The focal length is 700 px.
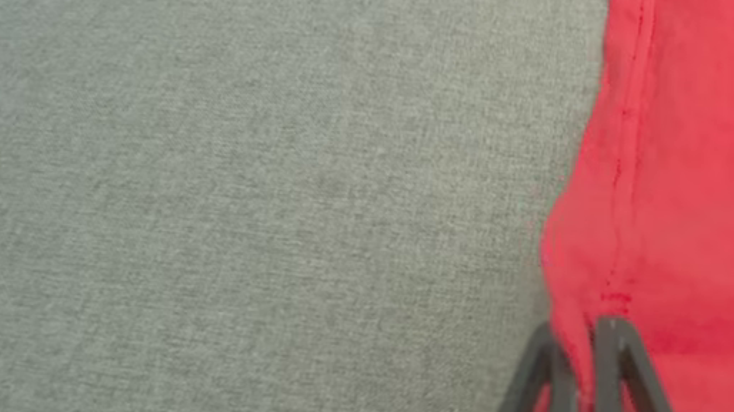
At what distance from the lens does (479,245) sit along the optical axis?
191 mm

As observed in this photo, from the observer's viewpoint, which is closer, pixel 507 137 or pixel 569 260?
pixel 569 260

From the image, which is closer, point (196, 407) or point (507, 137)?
point (196, 407)

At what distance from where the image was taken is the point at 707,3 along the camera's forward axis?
237 mm

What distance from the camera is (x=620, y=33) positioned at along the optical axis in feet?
0.764

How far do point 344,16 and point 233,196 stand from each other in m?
0.086

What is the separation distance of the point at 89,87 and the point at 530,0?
5.90 inches

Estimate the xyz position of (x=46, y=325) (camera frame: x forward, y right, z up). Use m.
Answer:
(0.199, -0.079, -0.031)

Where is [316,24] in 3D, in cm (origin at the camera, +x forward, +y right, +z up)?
(26.4, -1.5, 6.2)

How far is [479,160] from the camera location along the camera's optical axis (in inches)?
8.28

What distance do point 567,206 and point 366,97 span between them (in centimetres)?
8.0

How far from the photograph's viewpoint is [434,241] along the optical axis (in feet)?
0.637

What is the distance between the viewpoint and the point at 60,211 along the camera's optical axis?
0.223 meters

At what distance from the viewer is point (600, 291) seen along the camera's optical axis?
15.8cm

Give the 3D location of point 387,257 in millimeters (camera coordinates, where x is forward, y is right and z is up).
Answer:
(194, 6, -14)

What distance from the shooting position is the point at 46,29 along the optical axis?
11.31 inches

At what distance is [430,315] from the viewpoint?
181 mm

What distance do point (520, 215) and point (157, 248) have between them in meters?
0.098

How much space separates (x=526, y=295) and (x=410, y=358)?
1.35 inches

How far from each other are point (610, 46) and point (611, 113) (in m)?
0.033
